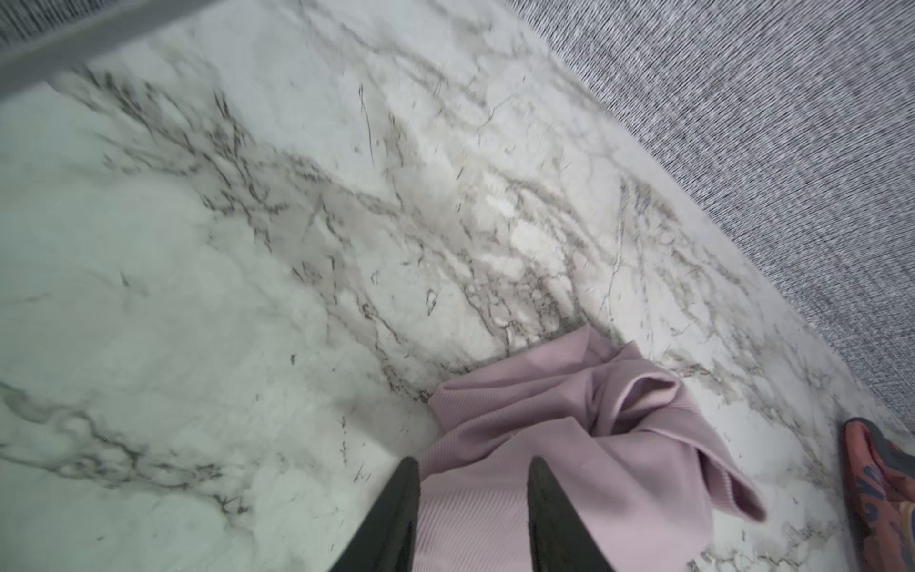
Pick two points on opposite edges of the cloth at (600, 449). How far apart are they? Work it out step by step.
Physical size: about 16.4 cm
Endpoints: (429, 449), (726, 449)
Apparent size = 726 - 429 = 297 px
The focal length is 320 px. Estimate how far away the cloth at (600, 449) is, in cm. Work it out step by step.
Depth = focal length * physical size / apparent size = 320 * 16.4 / 297 = 17.7 cm
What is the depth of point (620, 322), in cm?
29.2
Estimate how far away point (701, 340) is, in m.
0.346
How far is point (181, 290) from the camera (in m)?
0.151
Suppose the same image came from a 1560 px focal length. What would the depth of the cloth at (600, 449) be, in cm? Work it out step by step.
Depth = focal length * physical size / apparent size = 1560 * 16.4 / 297 = 86.1 cm
